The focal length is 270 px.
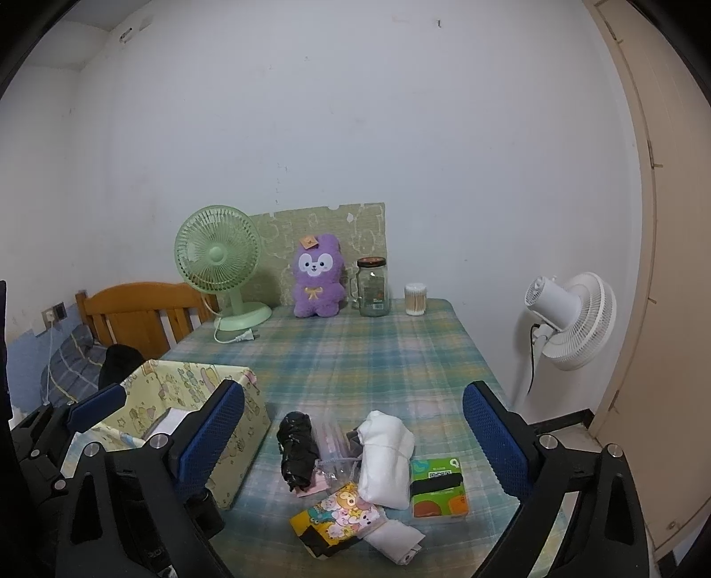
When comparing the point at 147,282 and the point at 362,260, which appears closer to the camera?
the point at 362,260

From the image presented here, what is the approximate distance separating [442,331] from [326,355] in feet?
0.856

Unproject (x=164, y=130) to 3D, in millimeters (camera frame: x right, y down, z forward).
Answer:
(-664, -618, 641)

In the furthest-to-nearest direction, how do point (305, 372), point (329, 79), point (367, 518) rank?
point (329, 79) → point (305, 372) → point (367, 518)

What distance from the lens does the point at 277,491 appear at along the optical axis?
0.810 feet

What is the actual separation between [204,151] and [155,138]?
265 mm

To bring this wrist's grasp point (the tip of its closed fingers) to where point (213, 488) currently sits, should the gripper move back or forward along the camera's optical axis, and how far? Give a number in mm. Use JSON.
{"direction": "forward", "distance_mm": 68}

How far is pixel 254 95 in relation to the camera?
60.9 cm

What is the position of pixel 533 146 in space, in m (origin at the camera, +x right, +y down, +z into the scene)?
(0.559, -0.495, 0.601)

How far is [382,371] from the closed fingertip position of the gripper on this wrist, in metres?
0.348

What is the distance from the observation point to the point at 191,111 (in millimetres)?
620

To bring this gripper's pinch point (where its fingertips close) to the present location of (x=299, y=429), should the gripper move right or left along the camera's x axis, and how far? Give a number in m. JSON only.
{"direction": "left", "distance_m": 0.060}

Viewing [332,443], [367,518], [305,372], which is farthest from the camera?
[305,372]

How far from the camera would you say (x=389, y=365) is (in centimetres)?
48.0

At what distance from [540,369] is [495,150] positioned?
0.803 meters

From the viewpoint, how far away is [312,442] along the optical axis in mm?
280

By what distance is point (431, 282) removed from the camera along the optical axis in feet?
2.554

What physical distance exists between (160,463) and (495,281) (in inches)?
34.24

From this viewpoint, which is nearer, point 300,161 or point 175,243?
point 175,243

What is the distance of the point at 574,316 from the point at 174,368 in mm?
882

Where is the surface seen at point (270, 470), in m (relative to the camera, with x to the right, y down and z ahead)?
(-0.100, 0.197, 0.277)

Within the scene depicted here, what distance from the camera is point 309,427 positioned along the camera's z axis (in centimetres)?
29.2

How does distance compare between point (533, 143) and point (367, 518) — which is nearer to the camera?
point (367, 518)

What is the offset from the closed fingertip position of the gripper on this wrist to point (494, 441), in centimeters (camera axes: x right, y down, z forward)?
(4.9, 1.1, -5.0)

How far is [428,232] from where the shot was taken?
73.1cm

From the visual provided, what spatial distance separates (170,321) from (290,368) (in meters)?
0.682

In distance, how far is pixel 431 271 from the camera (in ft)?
2.521
